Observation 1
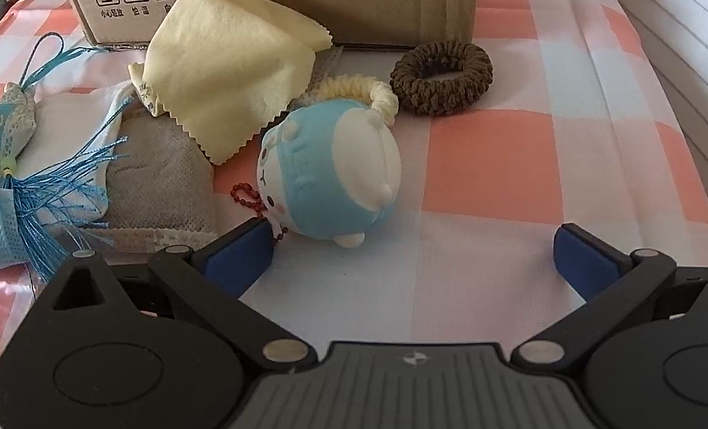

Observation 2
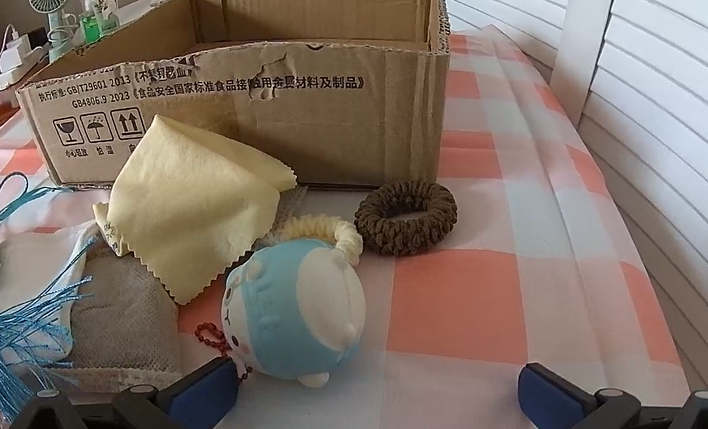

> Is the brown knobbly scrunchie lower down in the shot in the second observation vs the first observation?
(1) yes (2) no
1
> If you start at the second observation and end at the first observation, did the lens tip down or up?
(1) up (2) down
2
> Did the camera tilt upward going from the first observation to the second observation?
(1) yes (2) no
1
